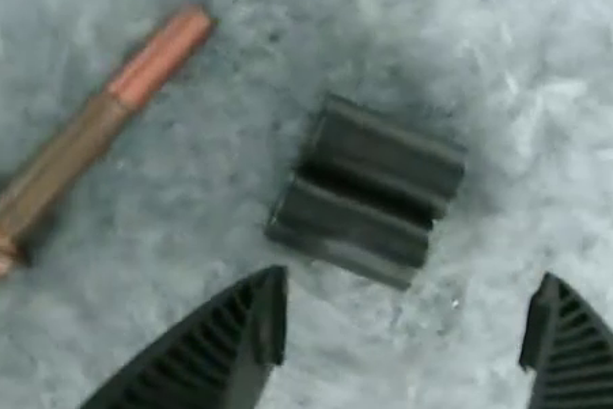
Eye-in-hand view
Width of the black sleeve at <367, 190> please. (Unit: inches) About 1.3 inches.
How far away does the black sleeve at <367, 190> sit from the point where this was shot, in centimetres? Its depth is about 13.3 centimetres.
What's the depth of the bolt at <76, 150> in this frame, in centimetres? About 13.0 centimetres.
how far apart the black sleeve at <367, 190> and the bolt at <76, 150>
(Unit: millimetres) My estimate is 62 millimetres.
